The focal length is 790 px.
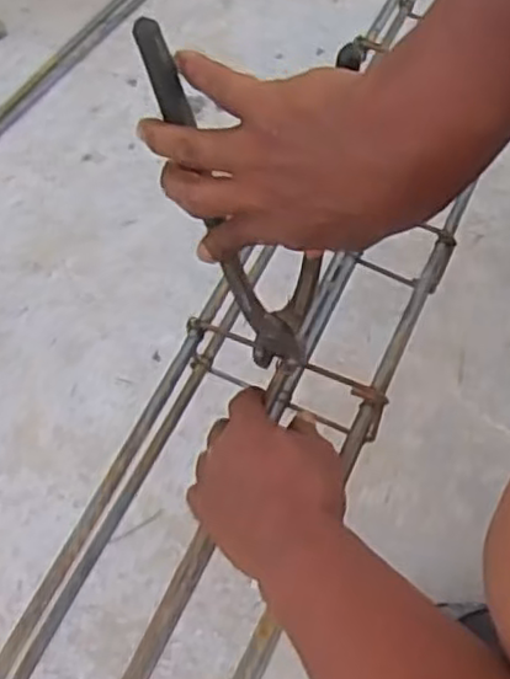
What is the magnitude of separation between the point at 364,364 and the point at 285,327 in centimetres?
30.4

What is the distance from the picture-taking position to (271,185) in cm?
36.4

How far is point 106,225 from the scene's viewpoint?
2.914 feet

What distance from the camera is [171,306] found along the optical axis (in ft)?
2.681

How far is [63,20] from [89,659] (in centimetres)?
79.7

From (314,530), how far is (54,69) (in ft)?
2.607

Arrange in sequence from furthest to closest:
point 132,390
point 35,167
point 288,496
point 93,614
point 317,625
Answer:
1. point 35,167
2. point 132,390
3. point 93,614
4. point 288,496
5. point 317,625

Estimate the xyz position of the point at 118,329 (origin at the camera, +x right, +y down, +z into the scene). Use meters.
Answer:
(-0.135, -0.011, 0.811)

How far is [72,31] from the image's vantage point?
3.476 ft

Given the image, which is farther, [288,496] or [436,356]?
[436,356]

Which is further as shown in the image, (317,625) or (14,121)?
(14,121)

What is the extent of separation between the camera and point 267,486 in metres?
0.421

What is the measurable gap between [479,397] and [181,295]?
32.5 centimetres

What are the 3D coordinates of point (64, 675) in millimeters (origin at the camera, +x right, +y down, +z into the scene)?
(-154, 276, 675)

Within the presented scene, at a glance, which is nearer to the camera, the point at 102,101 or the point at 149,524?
the point at 149,524

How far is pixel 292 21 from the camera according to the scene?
1057 mm

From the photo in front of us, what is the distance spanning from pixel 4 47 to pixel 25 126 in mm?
146

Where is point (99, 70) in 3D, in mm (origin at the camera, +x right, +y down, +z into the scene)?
(-194, -339, 1010)

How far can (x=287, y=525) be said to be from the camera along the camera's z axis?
1.296 ft

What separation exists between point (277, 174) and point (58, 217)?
583mm

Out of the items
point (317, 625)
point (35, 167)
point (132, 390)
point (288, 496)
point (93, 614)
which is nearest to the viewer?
point (317, 625)

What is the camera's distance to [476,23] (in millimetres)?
276

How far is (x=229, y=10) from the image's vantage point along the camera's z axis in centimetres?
105.2
